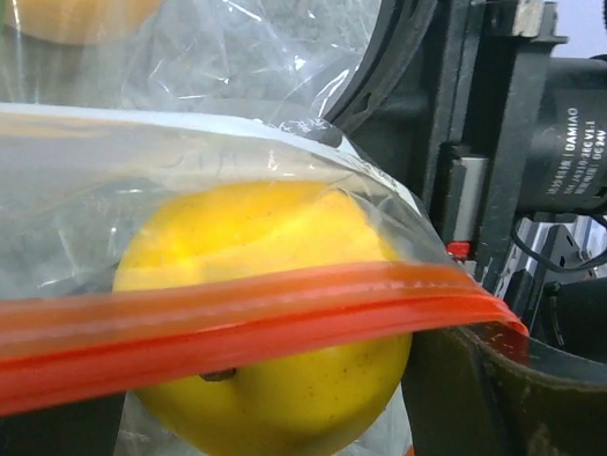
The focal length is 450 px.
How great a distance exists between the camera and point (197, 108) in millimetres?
209

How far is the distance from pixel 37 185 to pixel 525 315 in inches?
12.60

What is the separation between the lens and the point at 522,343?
8.8 centimetres

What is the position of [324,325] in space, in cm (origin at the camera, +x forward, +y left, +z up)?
(9.1, -0.4, -2.0)

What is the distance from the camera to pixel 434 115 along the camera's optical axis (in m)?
0.142

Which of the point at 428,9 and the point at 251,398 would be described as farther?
the point at 428,9

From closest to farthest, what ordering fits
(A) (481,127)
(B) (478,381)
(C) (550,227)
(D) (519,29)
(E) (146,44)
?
1. (B) (478,381)
2. (D) (519,29)
3. (A) (481,127)
4. (E) (146,44)
5. (C) (550,227)

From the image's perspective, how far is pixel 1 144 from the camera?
15.1cm

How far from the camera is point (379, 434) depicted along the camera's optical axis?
0.218 m

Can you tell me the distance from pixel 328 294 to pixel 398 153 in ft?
0.257

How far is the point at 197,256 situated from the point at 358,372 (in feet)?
0.147

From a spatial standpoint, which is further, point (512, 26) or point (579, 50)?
point (579, 50)

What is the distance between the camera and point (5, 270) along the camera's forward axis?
0.471 feet

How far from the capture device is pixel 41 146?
158 mm

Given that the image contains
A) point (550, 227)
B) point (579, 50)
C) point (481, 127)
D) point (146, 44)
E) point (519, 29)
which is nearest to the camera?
point (519, 29)

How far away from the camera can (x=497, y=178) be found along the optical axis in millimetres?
140

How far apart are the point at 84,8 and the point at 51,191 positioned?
0.254ft

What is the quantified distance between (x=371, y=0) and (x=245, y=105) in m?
0.176

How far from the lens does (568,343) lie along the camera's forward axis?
31.8 cm

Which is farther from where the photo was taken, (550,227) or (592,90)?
(550,227)

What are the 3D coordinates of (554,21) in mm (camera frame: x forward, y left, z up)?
(119, -66, 54)

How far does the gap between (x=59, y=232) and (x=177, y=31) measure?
0.384 ft

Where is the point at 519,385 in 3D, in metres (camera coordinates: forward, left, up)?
(0.072, -0.034, -0.025)
